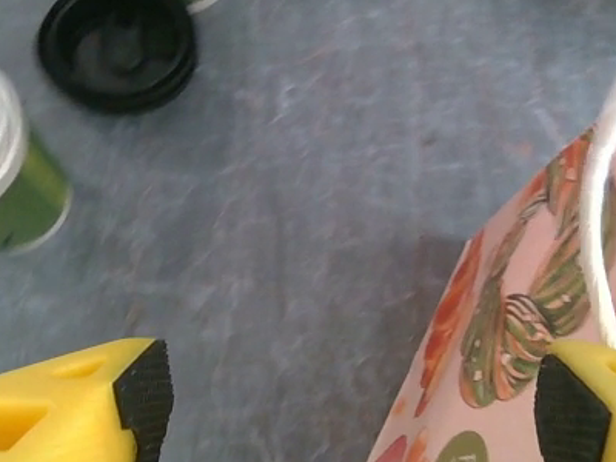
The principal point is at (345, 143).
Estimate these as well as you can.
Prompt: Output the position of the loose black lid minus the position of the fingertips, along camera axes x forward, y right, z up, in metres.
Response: (0.282, -0.142, 0.095)

